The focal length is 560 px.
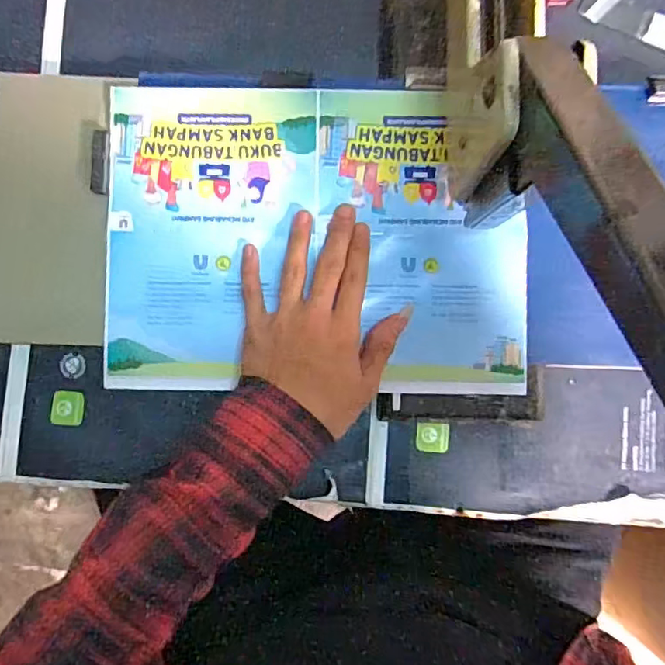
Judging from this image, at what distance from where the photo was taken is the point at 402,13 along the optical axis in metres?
0.425

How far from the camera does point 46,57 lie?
416 mm

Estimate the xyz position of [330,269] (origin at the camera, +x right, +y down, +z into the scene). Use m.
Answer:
(-0.003, -0.045, 0.389)

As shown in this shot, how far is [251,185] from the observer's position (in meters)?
0.403

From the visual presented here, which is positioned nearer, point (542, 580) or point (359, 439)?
point (359, 439)

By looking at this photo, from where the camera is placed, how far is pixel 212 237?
1.312 feet

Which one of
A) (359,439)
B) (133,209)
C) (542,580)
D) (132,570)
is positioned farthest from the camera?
(542,580)

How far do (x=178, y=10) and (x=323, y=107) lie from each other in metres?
0.158

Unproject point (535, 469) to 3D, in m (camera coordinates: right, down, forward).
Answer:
(0.151, 0.103, 0.446)

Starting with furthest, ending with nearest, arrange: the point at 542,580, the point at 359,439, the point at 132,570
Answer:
the point at 542,580
the point at 359,439
the point at 132,570

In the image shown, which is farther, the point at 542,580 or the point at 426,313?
the point at 542,580

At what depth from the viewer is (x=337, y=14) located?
434 mm

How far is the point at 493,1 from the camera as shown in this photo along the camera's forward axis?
1.259 feet

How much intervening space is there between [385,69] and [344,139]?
0.069 meters

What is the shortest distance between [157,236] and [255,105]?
121 millimetres

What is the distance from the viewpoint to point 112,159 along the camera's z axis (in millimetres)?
392

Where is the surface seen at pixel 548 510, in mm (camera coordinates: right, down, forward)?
(159, 132, 444)

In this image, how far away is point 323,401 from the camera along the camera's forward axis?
1.226 feet

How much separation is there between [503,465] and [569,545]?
13.1cm

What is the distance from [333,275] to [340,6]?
0.741 feet

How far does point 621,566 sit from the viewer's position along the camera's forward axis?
3.327 ft

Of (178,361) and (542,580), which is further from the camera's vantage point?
(542,580)

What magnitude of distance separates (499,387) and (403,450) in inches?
3.34
